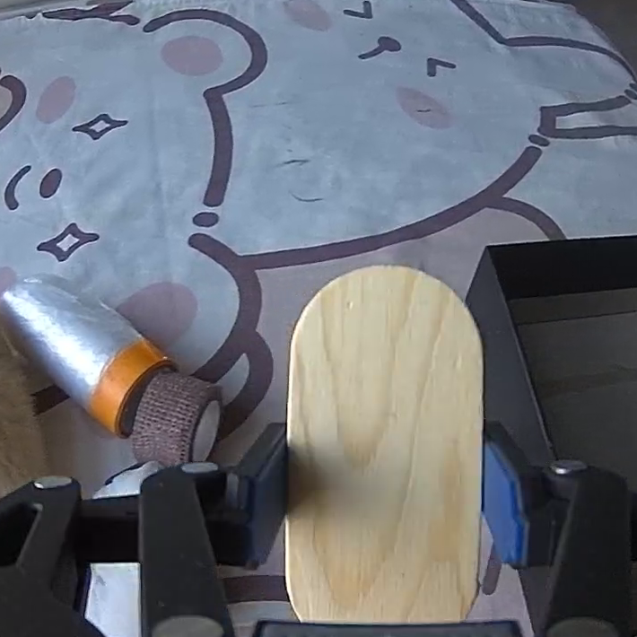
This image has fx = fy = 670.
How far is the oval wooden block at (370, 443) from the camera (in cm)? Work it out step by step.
True size ≈ 4.2 cm
Opposite edges: (288, 443), (482, 445)
Size in the image = √((482 - 288)² + (445 - 443)²) = 194 px
Depth = focal length · true size / size in the image = 670 · 4.2 / 194 = 14.5 cm
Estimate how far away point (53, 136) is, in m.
0.405
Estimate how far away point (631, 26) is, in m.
0.939
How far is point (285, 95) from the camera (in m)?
0.451
